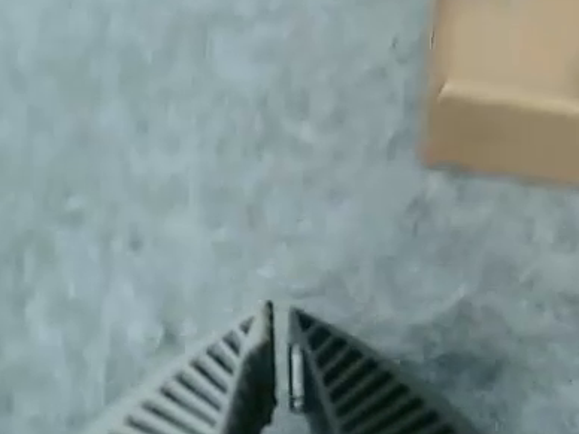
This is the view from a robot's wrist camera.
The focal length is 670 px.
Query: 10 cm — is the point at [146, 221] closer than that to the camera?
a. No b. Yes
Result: a
